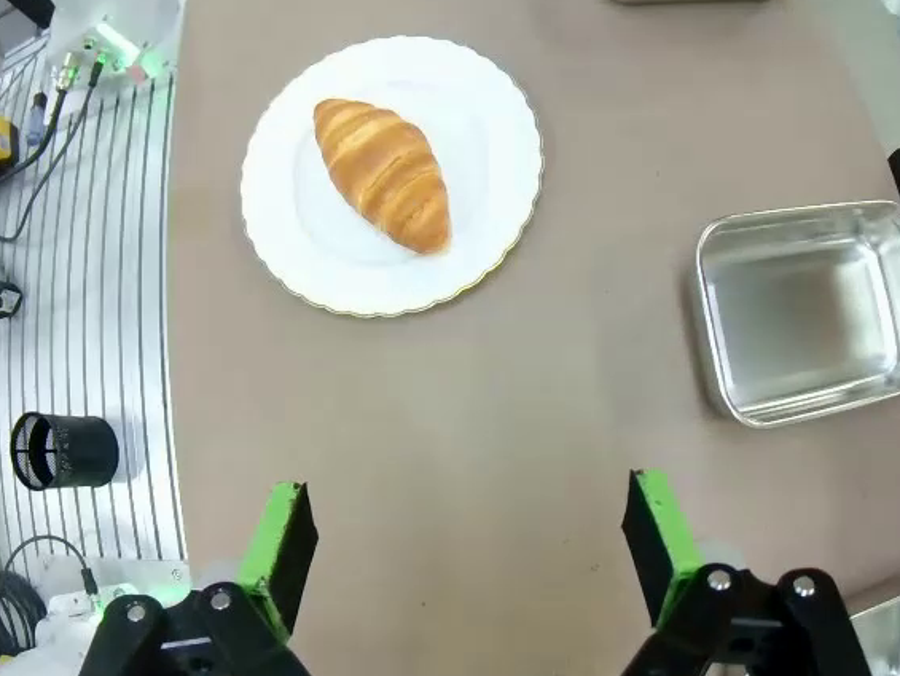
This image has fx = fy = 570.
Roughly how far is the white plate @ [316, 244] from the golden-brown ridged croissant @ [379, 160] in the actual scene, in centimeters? 7.8 centimeters
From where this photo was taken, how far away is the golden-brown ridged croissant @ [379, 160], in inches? 14.3 inches
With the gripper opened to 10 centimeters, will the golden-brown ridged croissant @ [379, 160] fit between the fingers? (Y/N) Y
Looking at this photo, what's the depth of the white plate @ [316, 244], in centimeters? 39.8 centimeters
